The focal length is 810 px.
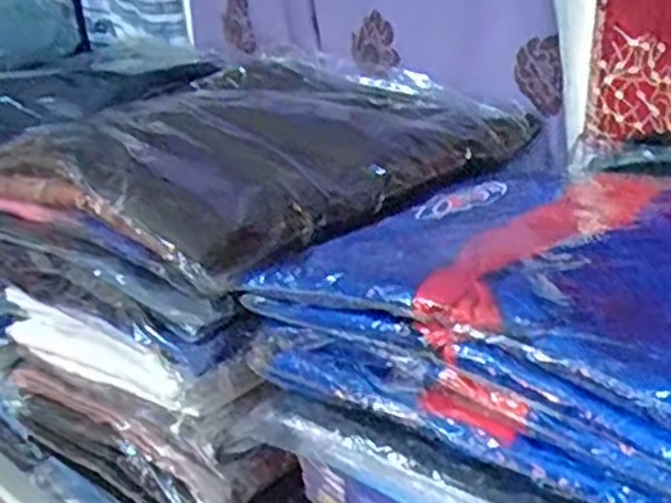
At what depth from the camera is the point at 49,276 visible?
568 millimetres

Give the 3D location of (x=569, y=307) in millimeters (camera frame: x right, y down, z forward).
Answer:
(97, 23, 333)

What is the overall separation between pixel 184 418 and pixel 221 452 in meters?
0.03

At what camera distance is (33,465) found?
71.1 centimetres

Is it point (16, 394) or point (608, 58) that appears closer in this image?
point (608, 58)

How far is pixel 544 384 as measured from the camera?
0.33 m

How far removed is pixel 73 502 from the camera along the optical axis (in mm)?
659

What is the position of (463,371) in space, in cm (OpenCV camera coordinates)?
(5.6, 5.3, 35.4)

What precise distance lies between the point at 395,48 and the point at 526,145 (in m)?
0.16

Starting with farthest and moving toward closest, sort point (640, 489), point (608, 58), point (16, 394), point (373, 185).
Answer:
point (16, 394) → point (608, 58) → point (373, 185) → point (640, 489)

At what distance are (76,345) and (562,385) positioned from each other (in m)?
0.39

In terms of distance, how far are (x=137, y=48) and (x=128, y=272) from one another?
23.18 inches

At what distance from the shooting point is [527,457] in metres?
0.34

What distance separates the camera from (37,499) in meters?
0.69

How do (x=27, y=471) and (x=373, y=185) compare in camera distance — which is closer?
(x=373, y=185)

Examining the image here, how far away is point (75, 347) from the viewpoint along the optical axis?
0.58 m

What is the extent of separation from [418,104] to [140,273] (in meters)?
0.34

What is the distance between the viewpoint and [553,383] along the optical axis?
12.62 inches

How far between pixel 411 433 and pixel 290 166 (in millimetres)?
226

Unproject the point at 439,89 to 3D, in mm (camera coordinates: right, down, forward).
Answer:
(94, -146, 727)

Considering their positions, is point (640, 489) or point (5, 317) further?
point (5, 317)

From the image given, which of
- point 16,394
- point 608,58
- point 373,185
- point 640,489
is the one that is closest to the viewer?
point 640,489

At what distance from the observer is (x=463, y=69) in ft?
2.36
